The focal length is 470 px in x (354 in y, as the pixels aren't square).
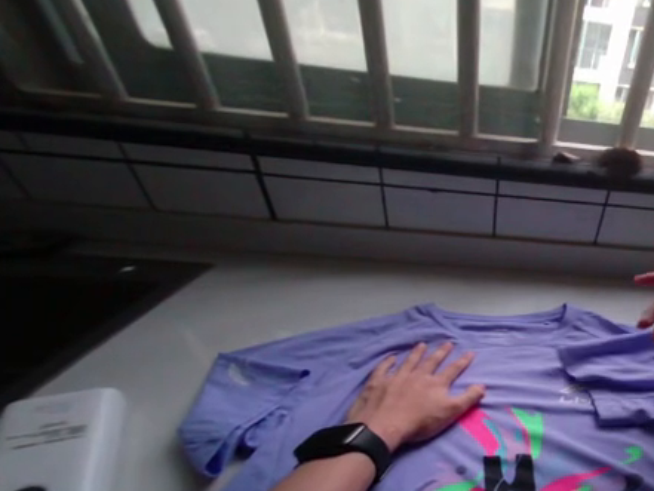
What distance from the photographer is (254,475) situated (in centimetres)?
36.0

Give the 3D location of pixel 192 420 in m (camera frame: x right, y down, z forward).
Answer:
(-0.108, 0.183, 0.423)

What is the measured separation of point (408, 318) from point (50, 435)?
31.1cm

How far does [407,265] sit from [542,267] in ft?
0.669

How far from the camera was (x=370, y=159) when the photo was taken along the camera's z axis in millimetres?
676

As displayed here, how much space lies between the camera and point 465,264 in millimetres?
709

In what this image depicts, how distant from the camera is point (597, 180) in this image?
0.581 metres

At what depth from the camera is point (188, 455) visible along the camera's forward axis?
39.1 cm

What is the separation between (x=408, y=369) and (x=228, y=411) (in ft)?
0.496

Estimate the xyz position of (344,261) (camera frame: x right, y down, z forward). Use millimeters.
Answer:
(20, 27, 747)

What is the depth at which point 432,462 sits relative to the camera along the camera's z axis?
340mm

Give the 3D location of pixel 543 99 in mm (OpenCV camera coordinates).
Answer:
(244, -236, 582)

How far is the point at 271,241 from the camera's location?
0.772 m

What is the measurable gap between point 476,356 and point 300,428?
0.189 m

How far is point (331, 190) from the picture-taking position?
0.720 metres

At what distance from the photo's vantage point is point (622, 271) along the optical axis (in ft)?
2.101
